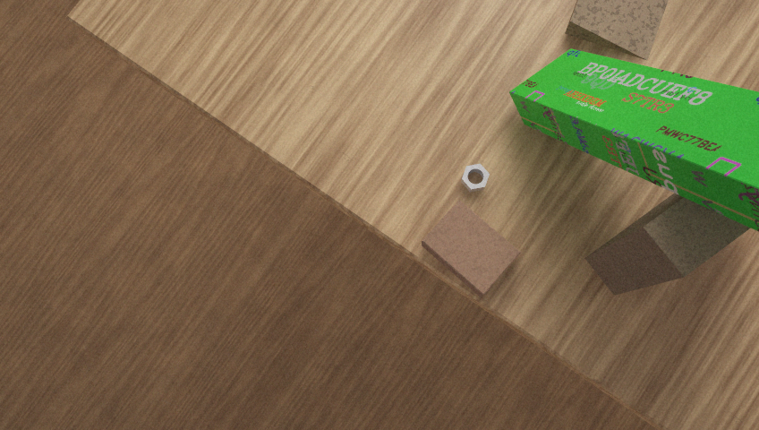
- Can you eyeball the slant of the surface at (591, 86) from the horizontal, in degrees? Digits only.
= 50
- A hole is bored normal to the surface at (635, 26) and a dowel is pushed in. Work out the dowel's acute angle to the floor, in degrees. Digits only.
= 73
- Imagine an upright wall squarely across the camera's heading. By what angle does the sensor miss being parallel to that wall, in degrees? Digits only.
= 78
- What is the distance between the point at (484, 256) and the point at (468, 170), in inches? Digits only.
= 2.9
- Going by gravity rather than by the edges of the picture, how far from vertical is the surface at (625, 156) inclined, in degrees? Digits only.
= 0
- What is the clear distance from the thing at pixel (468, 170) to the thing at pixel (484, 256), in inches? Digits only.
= 0.6
